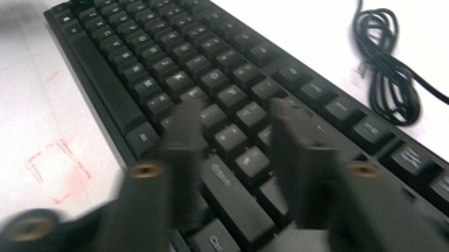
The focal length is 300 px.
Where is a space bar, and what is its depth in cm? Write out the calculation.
Pixel: (120, 105)
Endpoints: (95, 89), (115, 76)
Span in pixels = √((115 - 95)² + (89 - 76)²) = 24 px
Actual span ≈ 1.6 cm
Distance = focal length × actual span / span in pixels = 300 × 1.6 / 24 = 20.0 cm
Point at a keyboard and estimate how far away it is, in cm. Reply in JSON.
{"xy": [160, 51], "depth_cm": 21.6}
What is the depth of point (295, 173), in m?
0.078
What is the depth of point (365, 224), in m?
0.056
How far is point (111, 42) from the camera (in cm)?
23.1
